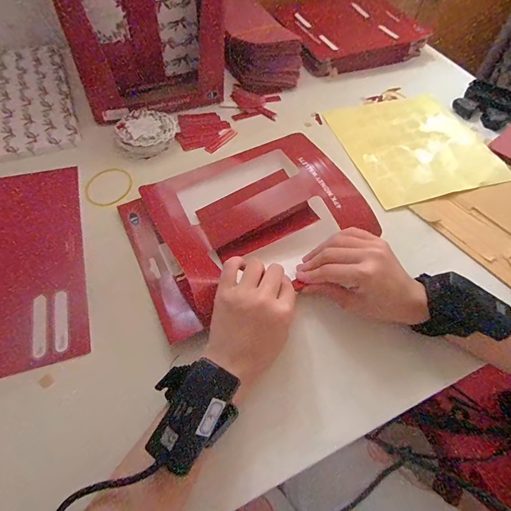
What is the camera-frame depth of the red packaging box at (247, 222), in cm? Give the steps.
Opposite edges: (145, 283), (345, 175)
Real size across the view ≈ 26.4 cm
Apparent size = sqrt((345 - 145)^2 + (283 - 175)^2) = 227 px
Focal length ≈ 330 px
Distance from the camera = focal length * real size / apparent size = 330 * 26.4 / 227 = 38.4 cm
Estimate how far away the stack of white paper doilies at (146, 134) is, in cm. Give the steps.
Opposite edges: (113, 130), (179, 130)
Real size across the view ≈ 9.3 cm
Apparent size = 179 - 113 = 66 px
Distance from the camera = focal length * real size / apparent size = 330 * 9.3 / 66 = 46.5 cm
